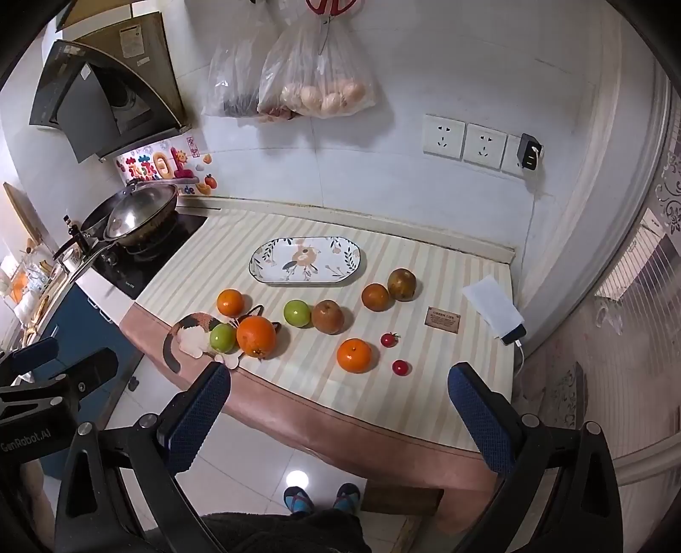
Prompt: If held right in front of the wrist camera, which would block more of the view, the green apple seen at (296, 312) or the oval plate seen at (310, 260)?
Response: the oval plate

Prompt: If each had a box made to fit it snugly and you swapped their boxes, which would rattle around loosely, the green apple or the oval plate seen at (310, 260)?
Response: the green apple

